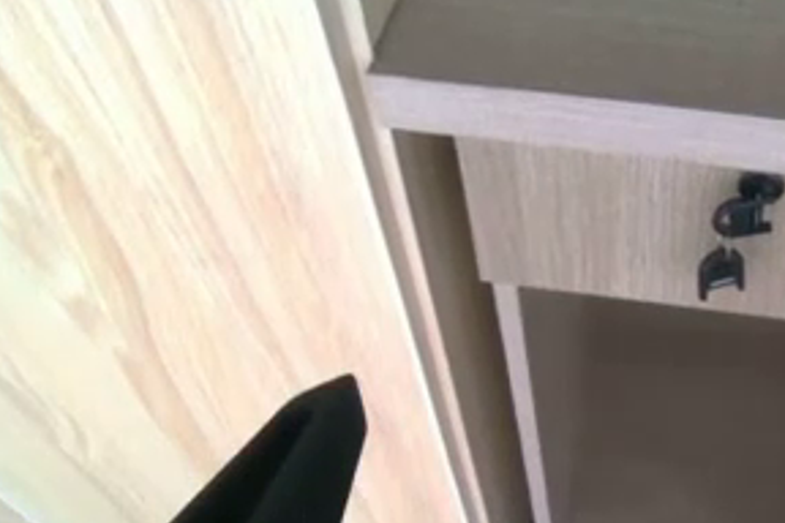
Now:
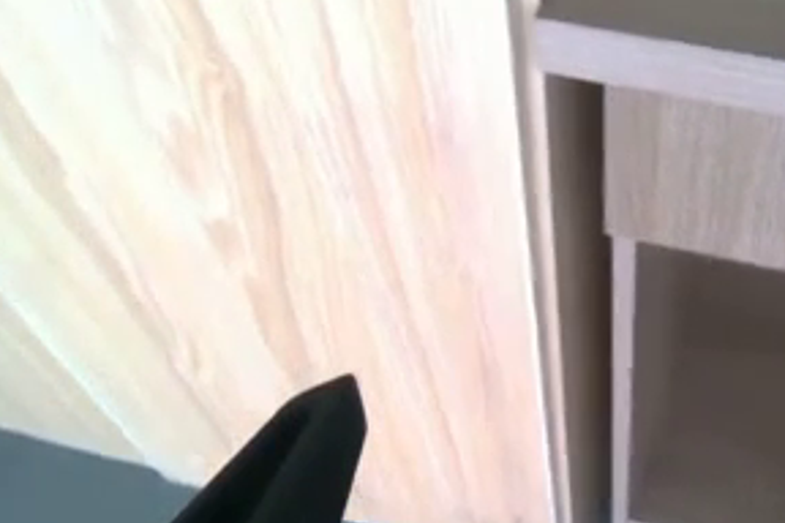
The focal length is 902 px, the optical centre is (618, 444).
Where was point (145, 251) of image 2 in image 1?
[3, 332]
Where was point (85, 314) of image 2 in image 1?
out of view
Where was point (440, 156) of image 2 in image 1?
[293, 219]
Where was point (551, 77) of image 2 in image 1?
[398, 132]
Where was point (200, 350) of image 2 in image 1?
[80, 425]
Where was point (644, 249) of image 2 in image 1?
[526, 293]
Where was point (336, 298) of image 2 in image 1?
[212, 365]
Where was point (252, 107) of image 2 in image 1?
[86, 182]
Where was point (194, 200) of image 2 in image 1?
[45, 278]
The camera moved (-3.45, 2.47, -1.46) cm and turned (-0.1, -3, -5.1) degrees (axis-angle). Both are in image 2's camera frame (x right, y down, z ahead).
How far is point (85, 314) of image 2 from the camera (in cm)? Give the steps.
In image 1: out of view, so can't triangulate
Estimated depth ~ 69.7 cm
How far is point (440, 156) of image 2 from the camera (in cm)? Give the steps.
In image 1: (293, 219)
Lens distortion: small
With the camera's turn undone = (293, 219) rotated by (0.1, 3, 5.1) degrees = (366, 196)
Parallax in x = 366 - 440 = -74 px
Pixels from centre = 366 - 618 = -252 px
Depth = (focal length * move right - pixels from centre * move ahead) / parallax = (902 * (-3.45) - (-252) * (-1.46)) / (-74) = (-3111.9 - 367.92) / (-74) = -3479.82 / (-74) = 47.0 cm
